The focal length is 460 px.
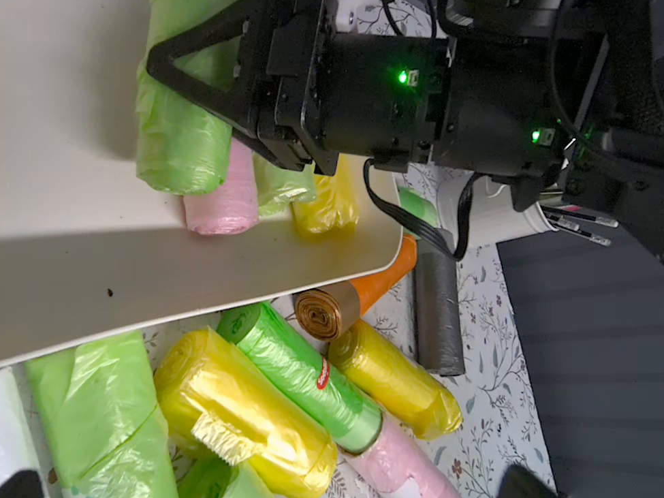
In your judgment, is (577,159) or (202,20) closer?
(577,159)

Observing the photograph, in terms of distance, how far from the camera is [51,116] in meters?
0.247

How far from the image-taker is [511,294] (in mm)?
774

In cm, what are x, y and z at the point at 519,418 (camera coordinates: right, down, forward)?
(24.6, 21.4, 67.5)

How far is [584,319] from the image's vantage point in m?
0.717

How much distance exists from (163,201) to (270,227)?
9.9cm

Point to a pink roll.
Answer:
(221, 198)

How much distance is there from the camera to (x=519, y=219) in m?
0.567

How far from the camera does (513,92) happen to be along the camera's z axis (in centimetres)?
19.8

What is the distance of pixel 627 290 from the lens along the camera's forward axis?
685 mm

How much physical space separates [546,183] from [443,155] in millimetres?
44

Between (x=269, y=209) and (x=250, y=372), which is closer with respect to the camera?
(x=250, y=372)

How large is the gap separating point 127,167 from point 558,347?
26.57 inches

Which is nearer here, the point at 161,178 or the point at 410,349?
the point at 161,178

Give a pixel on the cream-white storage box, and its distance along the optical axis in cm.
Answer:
(51, 70), 25.2 cm

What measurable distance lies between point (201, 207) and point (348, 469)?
242mm

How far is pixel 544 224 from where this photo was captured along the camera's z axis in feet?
1.859

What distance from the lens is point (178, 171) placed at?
0.775 ft

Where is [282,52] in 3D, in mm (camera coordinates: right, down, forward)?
(-23, -80, 194)
